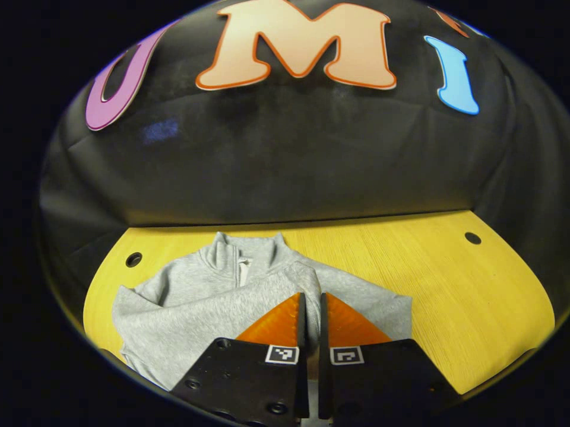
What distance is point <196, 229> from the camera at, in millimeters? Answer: 436
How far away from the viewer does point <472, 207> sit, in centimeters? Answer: 40.3
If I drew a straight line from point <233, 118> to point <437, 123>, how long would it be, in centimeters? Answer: 42.1
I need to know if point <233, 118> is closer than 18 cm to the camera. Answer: no
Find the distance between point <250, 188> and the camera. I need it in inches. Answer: 14.7
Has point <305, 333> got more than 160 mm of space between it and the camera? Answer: no
